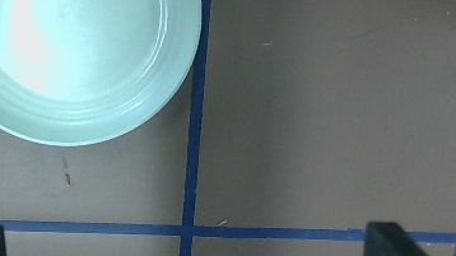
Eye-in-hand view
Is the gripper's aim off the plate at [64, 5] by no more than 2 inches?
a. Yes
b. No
b
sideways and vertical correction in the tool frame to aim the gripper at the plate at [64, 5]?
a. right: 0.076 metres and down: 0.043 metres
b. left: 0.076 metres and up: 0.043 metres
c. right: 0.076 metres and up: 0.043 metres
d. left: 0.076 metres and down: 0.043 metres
b
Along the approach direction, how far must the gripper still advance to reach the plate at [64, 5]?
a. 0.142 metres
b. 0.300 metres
b
